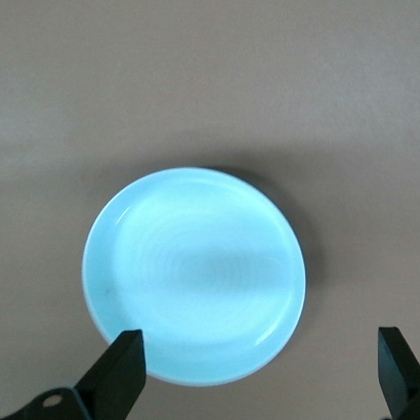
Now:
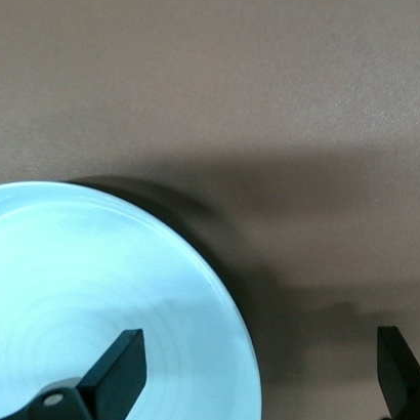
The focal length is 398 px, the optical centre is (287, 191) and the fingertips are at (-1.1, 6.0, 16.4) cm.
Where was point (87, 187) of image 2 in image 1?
[212, 172]
